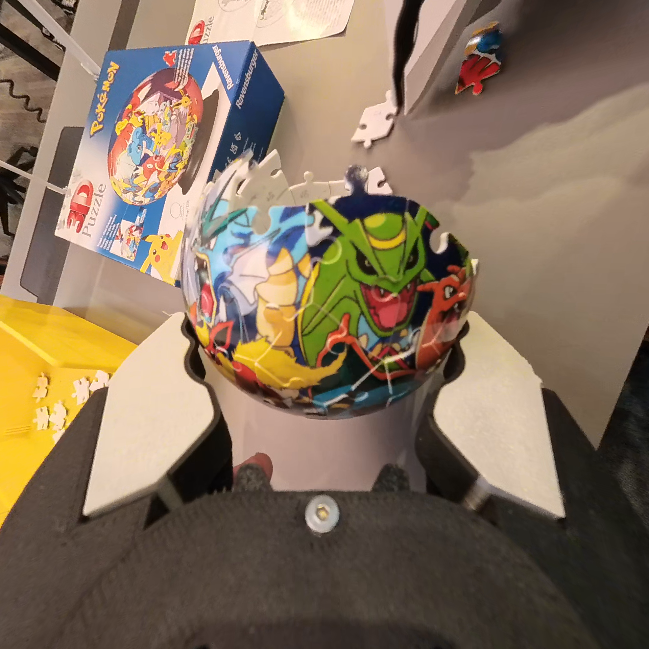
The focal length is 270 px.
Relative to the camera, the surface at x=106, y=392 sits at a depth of 3.1 inches.
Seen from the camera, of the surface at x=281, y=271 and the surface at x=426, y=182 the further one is the surface at x=426, y=182.
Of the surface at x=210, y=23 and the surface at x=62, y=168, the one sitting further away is the surface at x=62, y=168.
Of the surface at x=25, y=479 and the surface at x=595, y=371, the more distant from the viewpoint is the surface at x=25, y=479.
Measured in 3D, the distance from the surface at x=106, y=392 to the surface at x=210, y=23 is 16.1 inches.
